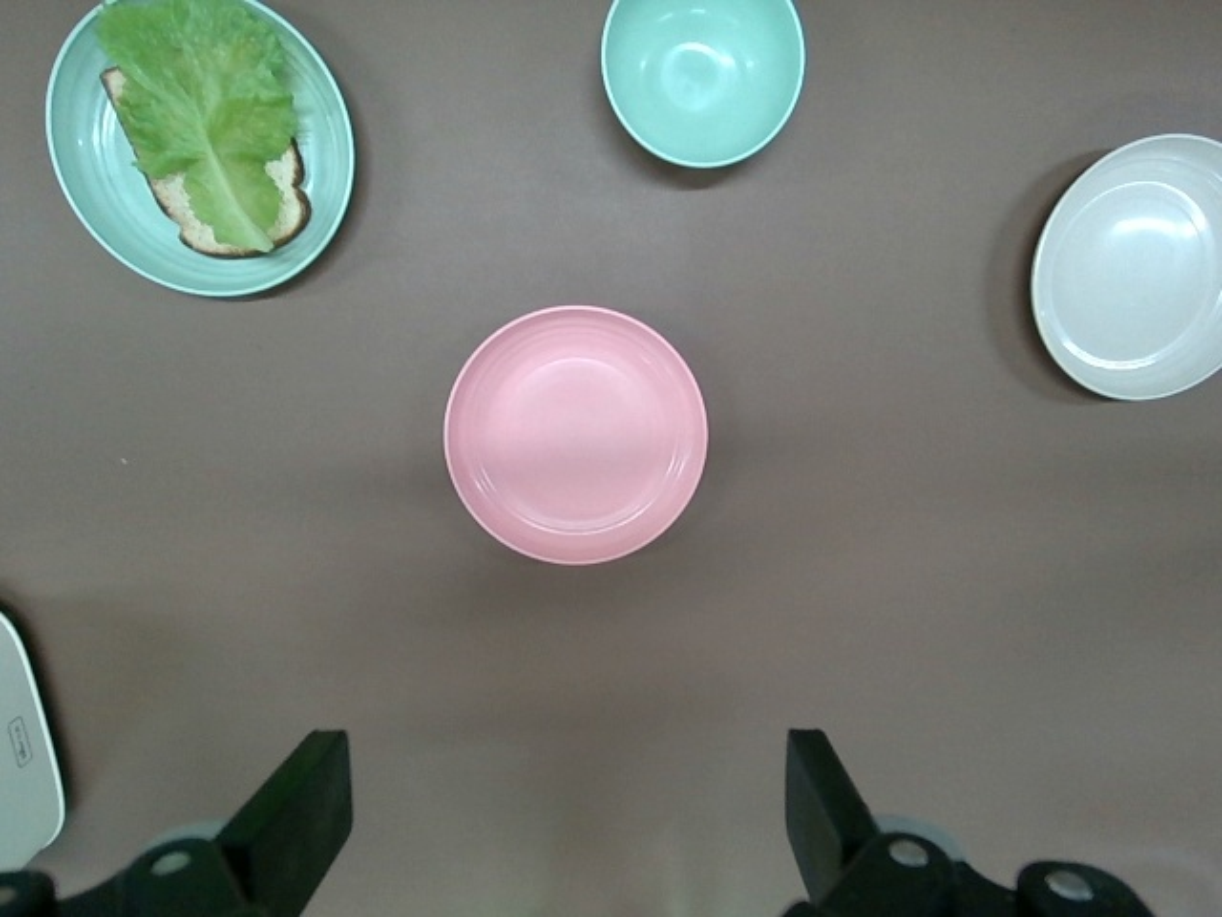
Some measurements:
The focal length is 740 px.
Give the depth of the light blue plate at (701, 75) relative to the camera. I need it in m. 0.520
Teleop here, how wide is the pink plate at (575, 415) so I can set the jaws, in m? 0.197
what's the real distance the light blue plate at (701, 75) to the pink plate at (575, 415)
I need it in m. 0.260
